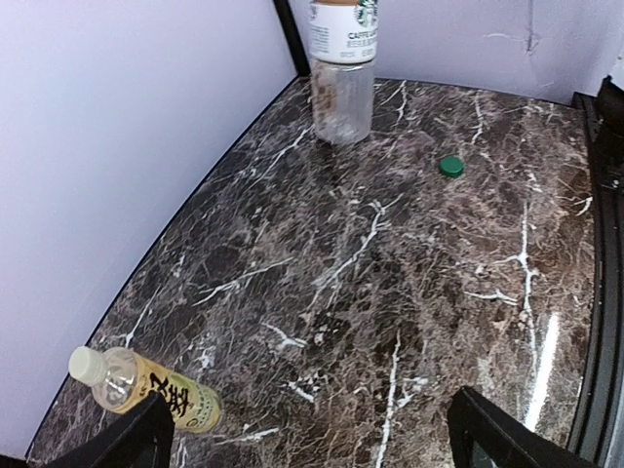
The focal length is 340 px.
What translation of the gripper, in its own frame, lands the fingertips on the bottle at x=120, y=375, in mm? left by 161 / down by 121 / forward by 107
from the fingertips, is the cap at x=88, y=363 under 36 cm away Yep
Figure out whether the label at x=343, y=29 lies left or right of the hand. right
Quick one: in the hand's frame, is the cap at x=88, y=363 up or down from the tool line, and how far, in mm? down by 95
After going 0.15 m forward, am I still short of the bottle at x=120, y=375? Nope
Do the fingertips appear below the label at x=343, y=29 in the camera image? Yep
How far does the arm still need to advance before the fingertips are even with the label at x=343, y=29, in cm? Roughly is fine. 19
